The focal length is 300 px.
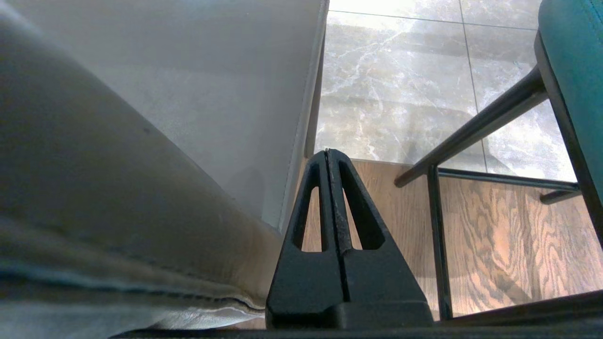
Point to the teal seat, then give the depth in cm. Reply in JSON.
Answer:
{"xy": [572, 70], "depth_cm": 27.8}

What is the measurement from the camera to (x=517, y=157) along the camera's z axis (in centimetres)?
89.6

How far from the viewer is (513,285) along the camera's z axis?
0.75 m

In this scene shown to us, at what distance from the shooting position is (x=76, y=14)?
0.28 m

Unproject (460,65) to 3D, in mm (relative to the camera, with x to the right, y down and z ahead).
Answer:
(544, -362, 1043)

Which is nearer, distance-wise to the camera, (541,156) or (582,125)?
(582,125)

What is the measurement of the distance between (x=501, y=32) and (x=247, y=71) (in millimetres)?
1225

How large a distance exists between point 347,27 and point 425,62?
1.002 feet

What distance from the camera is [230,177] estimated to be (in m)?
0.23

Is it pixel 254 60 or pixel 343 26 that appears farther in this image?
pixel 343 26

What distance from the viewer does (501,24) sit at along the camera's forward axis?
1127 millimetres

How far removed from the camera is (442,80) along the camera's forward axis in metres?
1.01

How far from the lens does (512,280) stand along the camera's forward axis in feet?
2.48

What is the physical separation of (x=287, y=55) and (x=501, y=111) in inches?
14.13

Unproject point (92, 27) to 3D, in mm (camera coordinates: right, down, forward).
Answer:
(-180, -123, 261)

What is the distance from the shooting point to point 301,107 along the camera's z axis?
0.25 meters

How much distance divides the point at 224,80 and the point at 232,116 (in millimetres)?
32

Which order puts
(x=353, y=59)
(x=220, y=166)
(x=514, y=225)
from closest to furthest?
(x=220, y=166)
(x=514, y=225)
(x=353, y=59)
